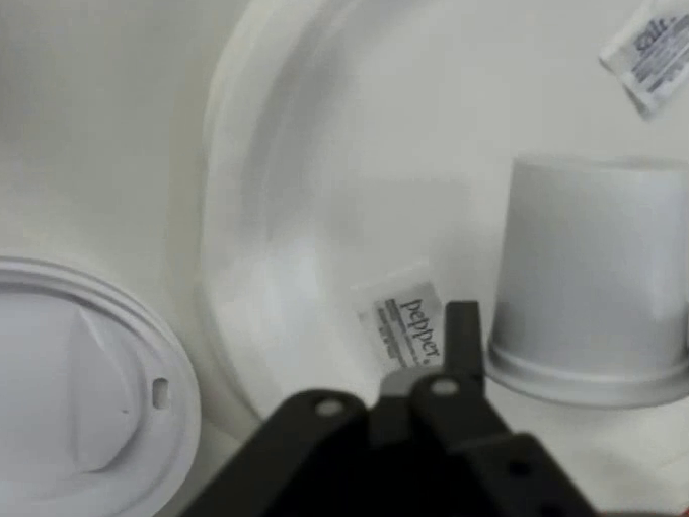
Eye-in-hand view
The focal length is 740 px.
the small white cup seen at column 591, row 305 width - 41 millimetres
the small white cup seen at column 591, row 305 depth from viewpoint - 158 millimetres
